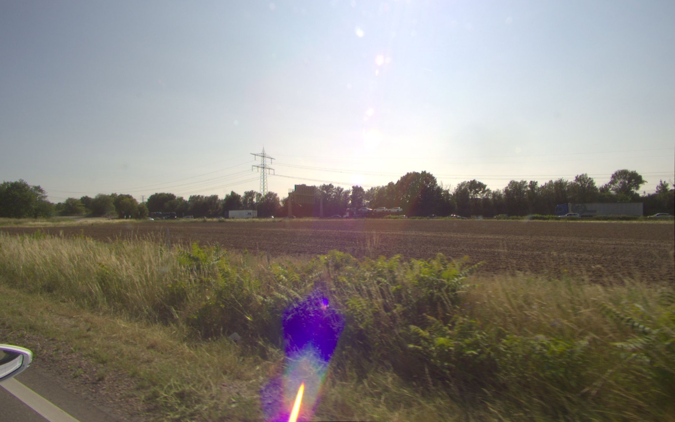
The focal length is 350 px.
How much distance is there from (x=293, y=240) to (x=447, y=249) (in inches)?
308

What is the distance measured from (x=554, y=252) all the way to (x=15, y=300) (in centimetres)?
1588

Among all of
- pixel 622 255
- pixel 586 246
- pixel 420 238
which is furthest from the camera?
pixel 420 238

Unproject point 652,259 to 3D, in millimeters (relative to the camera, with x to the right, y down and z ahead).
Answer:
(10465, 1349, 11476)

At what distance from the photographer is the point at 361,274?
5554mm

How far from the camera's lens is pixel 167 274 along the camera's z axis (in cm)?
705

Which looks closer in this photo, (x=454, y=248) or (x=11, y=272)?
(x=11, y=272)

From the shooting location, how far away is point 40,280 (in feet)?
26.5

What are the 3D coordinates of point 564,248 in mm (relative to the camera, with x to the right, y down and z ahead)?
(9583, 1277, 14628)

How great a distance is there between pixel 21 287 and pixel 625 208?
3935 inches

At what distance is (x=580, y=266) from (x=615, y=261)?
2.17 m

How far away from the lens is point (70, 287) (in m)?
7.56

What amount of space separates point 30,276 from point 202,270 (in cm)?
565

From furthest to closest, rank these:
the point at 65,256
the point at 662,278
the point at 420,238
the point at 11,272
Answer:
the point at 420,238
the point at 11,272
the point at 65,256
the point at 662,278

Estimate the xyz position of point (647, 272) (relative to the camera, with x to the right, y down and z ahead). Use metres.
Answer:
(7.98, 1.36, 8.91)

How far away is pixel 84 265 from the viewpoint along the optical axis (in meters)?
8.19

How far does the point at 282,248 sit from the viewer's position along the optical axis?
14.5 meters

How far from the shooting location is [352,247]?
14844mm

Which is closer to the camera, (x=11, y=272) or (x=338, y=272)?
(x=338, y=272)

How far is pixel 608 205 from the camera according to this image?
79019mm

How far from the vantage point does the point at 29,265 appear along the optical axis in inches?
364

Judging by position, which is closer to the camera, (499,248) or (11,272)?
(11,272)

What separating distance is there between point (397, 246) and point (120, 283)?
10.9m
